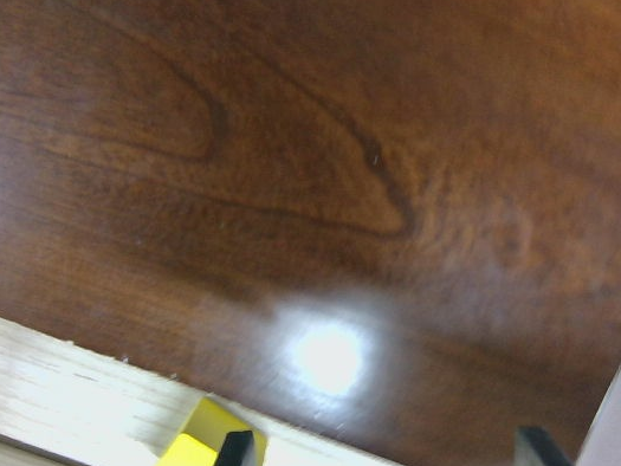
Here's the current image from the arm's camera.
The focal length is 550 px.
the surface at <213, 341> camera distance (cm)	23.8
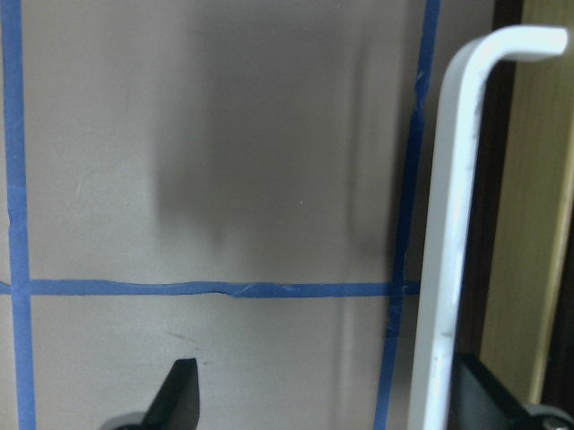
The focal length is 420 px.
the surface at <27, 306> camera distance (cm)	25.2
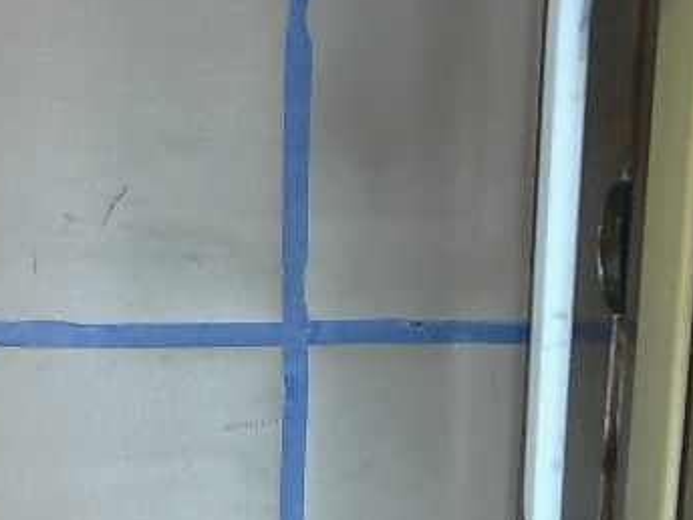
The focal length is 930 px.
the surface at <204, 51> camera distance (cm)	36.3
